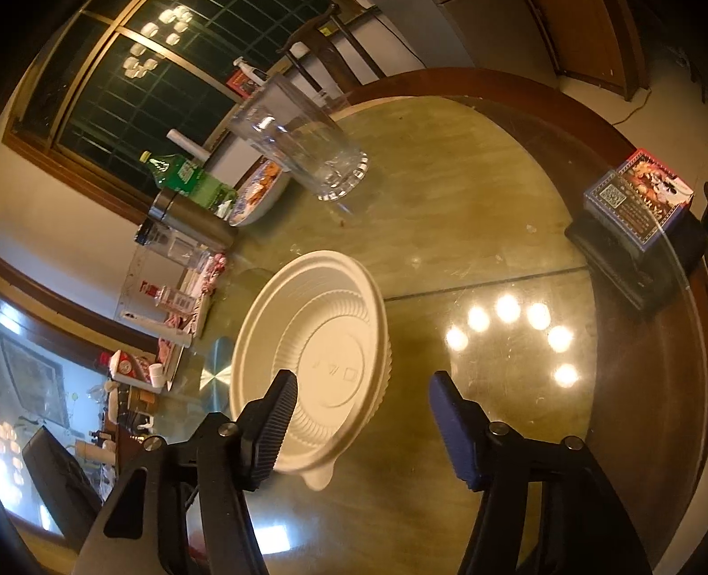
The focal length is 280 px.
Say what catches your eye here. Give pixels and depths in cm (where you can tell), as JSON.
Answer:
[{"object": "clear glass jug", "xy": [304, 148]}, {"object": "printed box", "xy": [640, 197]}, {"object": "glass-topped round table", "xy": [466, 220]}, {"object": "white ribbed bowl", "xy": [311, 353], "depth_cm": 22.3}]

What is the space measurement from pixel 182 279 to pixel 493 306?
3.409ft

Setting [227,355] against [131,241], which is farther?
[131,241]

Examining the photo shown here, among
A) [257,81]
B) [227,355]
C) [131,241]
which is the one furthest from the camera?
[131,241]

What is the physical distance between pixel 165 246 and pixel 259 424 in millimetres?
655

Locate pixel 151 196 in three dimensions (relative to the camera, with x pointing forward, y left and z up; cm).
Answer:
(137.1, 133.7, 62.4)

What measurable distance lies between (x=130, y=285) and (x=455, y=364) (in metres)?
2.156

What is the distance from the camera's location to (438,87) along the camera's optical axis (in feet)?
1.094

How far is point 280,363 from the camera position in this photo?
0.227m

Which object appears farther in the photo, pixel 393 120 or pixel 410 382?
pixel 393 120

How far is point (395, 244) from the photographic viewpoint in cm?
25.8

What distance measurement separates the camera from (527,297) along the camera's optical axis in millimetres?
159

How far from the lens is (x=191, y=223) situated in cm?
45.6

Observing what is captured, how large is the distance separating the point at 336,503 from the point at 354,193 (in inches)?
13.47

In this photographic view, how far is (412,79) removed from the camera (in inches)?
15.71

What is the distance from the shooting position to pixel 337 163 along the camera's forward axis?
0.877 ft

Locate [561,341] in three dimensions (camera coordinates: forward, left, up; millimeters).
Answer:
(133, -129, -31)

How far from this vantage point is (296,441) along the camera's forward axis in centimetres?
16.8
